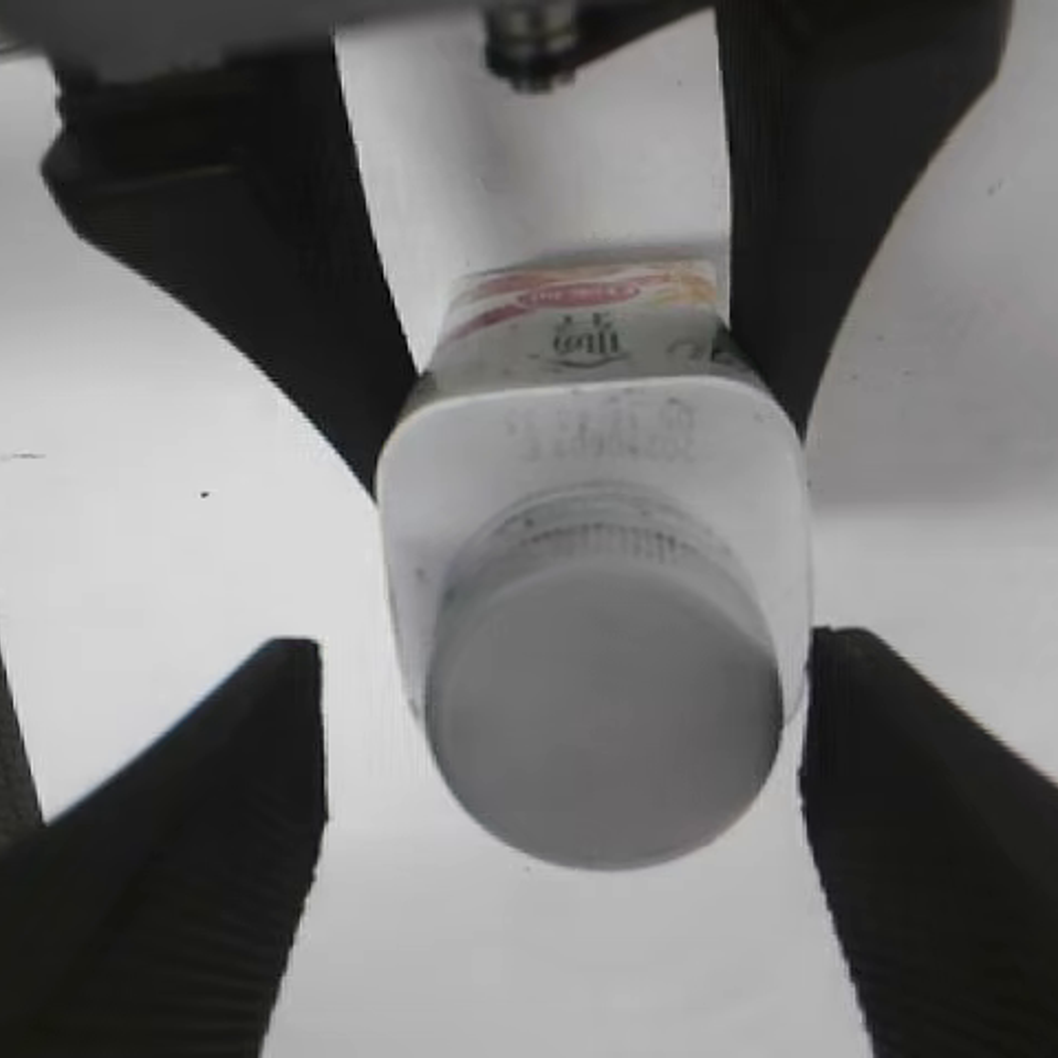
The physical width of the white cap located at (602, 710) comes out to 37 mm.
From where the picture was taken, the bottle located at (598, 505) is about 122 mm away.
